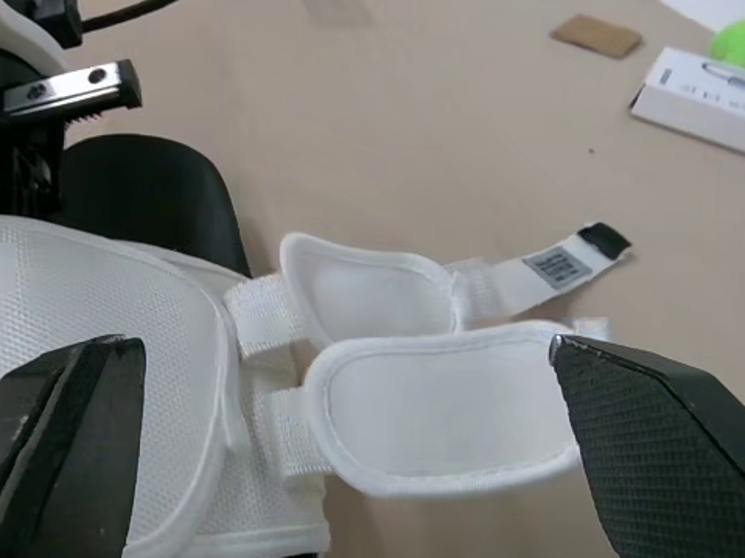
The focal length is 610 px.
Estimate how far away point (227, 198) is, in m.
0.288
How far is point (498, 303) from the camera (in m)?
0.262
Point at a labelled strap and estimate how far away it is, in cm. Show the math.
Position in the image: (297, 456)
Edges: (277, 391), (308, 476)
Apparent size = sqrt((308 - 277)**2 + (476 - 391)**2) = 90 px
True size ~ 2.5 cm
Depth = focal length * true size / apparent size = 610 * 2.5 / 90 = 16.9 cm
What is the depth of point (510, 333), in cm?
16.7
